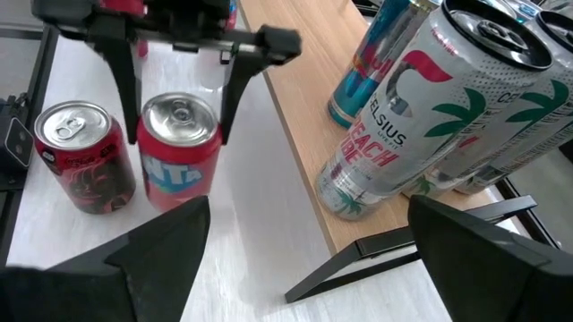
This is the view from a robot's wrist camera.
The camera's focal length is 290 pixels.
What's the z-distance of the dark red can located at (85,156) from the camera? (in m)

0.241 m or so.

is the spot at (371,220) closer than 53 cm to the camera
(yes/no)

yes

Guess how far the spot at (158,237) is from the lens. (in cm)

Approximately 6.9 cm.

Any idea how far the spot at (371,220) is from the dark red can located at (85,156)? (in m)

~0.244 m

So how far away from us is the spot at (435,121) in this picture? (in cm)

Estimated at 14.1 cm.

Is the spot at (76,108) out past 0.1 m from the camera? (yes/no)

yes

